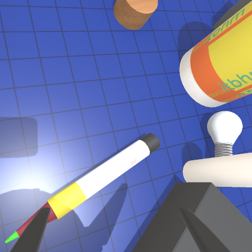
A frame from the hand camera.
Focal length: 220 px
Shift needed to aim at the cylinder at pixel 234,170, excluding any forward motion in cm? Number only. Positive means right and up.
[+8.0, +0.3]
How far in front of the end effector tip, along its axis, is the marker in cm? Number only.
4.1
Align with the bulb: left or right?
right
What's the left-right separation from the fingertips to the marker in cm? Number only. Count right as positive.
-1.0
